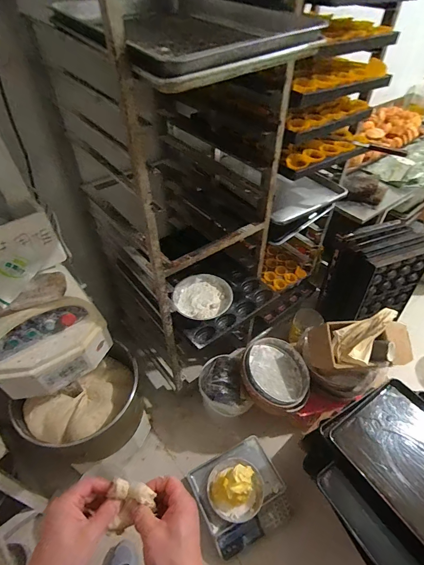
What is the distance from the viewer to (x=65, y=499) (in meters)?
0.388

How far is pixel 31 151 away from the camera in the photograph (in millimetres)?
1104

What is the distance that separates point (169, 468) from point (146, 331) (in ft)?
2.264

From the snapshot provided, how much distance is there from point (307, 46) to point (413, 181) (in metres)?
1.370

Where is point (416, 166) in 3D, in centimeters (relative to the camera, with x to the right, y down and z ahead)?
(113.9, -63.4, 176.3)

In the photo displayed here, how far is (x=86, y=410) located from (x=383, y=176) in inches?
73.77

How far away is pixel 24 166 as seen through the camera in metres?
1.098

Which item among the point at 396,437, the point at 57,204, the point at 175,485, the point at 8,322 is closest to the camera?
the point at 175,485

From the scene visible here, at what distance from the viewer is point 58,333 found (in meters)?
0.950

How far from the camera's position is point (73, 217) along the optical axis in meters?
1.377

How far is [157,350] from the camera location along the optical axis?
173.1 cm

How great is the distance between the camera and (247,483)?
3.744 feet

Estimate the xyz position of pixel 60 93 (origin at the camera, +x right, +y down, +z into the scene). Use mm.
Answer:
(-498, -617, 1103)

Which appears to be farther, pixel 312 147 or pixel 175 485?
pixel 312 147

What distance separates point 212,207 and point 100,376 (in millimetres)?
922

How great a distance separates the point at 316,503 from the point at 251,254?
3.653 ft

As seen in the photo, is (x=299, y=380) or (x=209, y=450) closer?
(x=299, y=380)

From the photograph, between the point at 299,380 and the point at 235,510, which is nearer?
the point at 235,510

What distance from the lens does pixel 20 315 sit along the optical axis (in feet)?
2.932

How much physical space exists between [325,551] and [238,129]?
176.0 centimetres

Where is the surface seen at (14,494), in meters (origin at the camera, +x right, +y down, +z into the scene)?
(-0.703, 0.761, 1.087)

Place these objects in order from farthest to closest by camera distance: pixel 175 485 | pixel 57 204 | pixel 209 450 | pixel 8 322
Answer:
1. pixel 209 450
2. pixel 57 204
3. pixel 8 322
4. pixel 175 485

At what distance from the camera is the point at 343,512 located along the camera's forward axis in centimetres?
97.7
